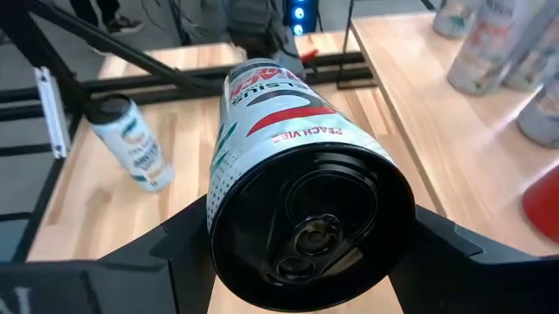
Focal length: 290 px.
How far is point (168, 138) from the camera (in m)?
0.51
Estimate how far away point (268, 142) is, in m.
0.07
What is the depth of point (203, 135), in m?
0.51
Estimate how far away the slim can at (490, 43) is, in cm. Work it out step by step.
Physical size: about 4.6 cm
Opposite edges: (469, 33), (510, 53)
Apparent size = sqrt((510 - 469)^2 + (53 - 33)^2) = 46 px
Depth = focal length * physical size / apparent size = 290 * 4.6 / 46 = 29.0 cm
